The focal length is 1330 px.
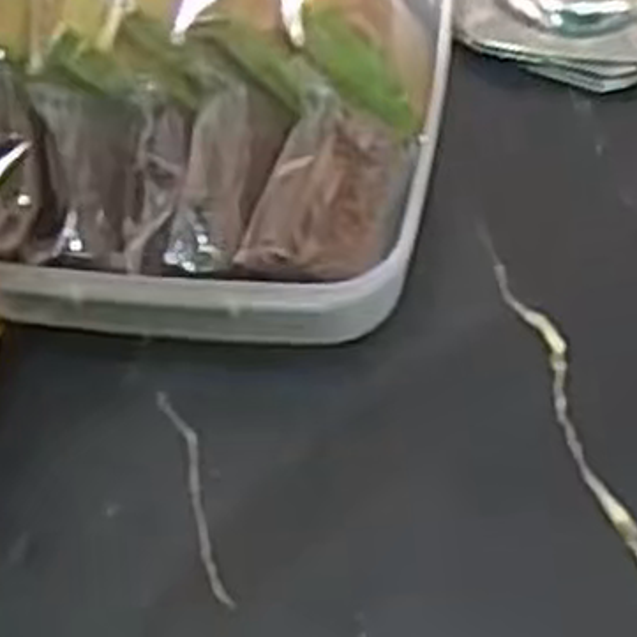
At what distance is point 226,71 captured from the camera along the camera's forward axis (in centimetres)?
56.5

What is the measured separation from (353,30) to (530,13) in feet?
0.405

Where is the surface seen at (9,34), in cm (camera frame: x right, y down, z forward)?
(-12.3, -11.3, 55.7)

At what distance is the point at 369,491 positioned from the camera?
0.500 meters

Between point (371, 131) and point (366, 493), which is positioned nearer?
point (366, 493)

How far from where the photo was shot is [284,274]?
52.0 cm

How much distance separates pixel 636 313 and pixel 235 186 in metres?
0.170

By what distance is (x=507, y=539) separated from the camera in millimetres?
484

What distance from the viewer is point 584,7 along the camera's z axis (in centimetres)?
64.0

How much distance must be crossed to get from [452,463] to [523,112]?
0.620ft

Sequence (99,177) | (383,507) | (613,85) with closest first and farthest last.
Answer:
(383,507), (99,177), (613,85)

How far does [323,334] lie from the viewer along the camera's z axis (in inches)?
21.30

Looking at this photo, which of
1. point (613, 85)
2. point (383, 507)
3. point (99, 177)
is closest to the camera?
point (383, 507)

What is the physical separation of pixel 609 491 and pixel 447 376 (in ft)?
0.260

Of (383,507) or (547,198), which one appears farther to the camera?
(547,198)

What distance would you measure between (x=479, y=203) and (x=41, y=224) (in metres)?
0.184

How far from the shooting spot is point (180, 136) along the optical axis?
545 mm

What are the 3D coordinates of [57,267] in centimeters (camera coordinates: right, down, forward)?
(-9.8, -1.9, 51.3)

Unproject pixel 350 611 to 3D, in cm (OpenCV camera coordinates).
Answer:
(1.1, 10.6, 47.8)

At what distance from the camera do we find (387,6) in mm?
578

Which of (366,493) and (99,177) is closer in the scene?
(366,493)

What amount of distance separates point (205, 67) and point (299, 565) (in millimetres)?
210

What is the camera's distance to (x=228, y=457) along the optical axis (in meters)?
0.514
